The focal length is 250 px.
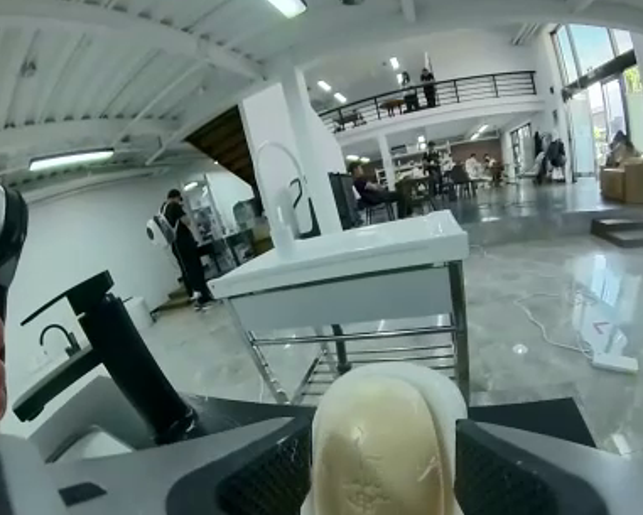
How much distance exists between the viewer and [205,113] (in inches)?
138.98

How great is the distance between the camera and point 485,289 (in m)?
1.727

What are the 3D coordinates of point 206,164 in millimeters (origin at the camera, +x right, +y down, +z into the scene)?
(-2556, -2062, 5581)

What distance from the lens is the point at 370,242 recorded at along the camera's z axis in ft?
2.003

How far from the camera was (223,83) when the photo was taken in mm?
3146

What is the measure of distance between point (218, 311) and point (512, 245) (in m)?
3.764

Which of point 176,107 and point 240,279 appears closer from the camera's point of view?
point 240,279

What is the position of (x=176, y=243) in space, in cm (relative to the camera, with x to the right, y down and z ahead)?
(-200.6, -22.3, 346.3)

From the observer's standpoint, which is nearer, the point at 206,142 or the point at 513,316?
the point at 513,316

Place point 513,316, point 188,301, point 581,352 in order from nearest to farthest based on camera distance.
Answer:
point 581,352
point 513,316
point 188,301

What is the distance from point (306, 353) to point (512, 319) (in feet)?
4.672

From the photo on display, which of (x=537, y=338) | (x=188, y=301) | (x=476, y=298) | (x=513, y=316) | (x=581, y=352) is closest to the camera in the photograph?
(x=581, y=352)

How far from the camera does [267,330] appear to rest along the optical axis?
74.4cm

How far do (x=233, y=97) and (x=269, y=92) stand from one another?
553 millimetres

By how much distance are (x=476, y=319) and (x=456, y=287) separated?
47.44 inches

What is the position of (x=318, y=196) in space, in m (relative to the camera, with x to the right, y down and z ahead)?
(-0.053, -0.776, 3.304)

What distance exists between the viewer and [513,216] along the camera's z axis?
2491mm

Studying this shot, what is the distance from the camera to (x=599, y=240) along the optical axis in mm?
1811

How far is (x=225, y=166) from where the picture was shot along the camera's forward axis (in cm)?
508.0

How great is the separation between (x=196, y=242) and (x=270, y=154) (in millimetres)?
1641

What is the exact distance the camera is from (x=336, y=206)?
3.515 metres

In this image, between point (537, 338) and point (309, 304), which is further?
point (537, 338)

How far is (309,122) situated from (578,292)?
3302 mm
